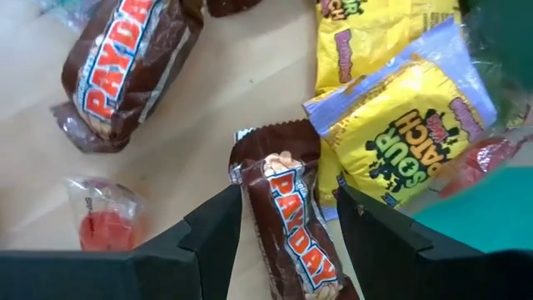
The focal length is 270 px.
Q1. What would it take, sideways and vertically, for the arm to point at the dark red-brown bar located at x=293, y=218?
A1. right 0.0 centimetres; down 0.8 centimetres

Q2. Estimate depth: the dark red-brown bar located at x=293, y=218.
A2. approx. 11.0 centimetres

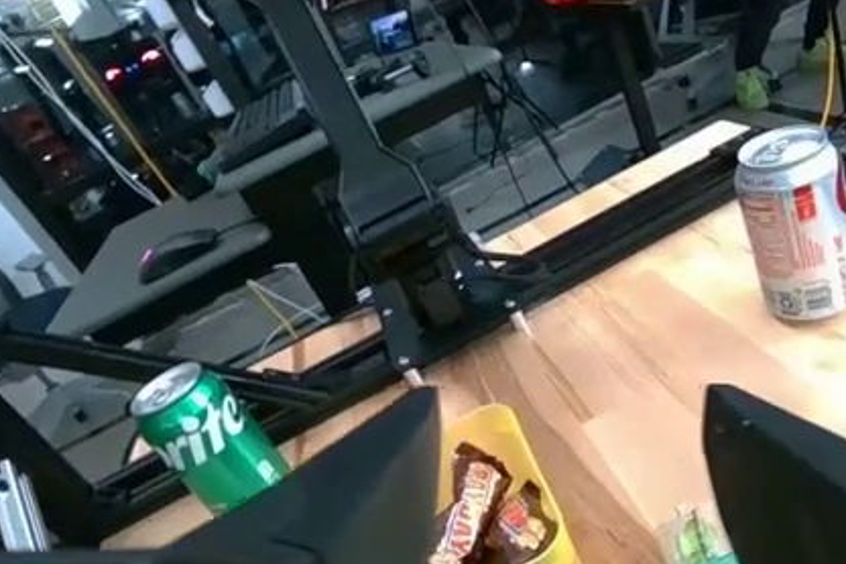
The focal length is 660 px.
Q3. Estimate depth: the yellow tray located at x=558, y=544.
A3. approx. 31.1 centimetres

